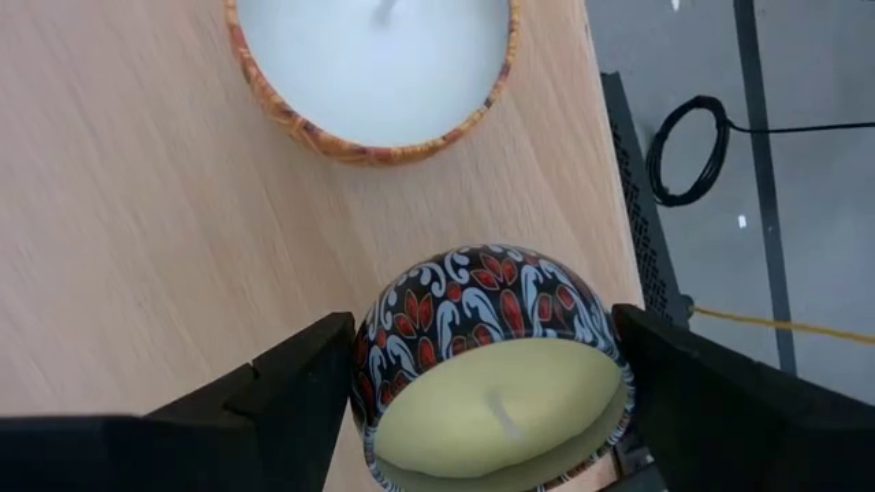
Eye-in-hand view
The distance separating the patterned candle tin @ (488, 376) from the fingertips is 2.0 cm.
